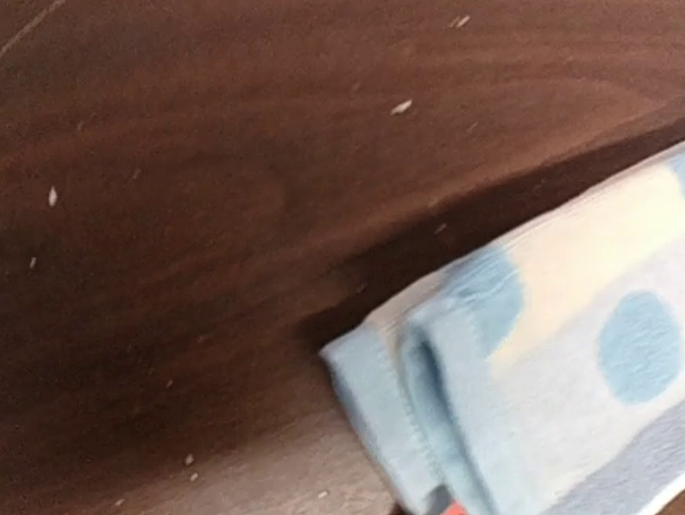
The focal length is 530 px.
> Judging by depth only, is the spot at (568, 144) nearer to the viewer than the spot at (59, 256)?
no
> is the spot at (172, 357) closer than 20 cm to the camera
yes
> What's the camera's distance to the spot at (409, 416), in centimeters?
about 15.6 cm
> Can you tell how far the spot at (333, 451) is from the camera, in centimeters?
about 16.6 cm
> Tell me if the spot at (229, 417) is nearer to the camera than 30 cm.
yes
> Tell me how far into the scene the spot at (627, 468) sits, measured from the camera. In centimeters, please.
about 17.4 cm
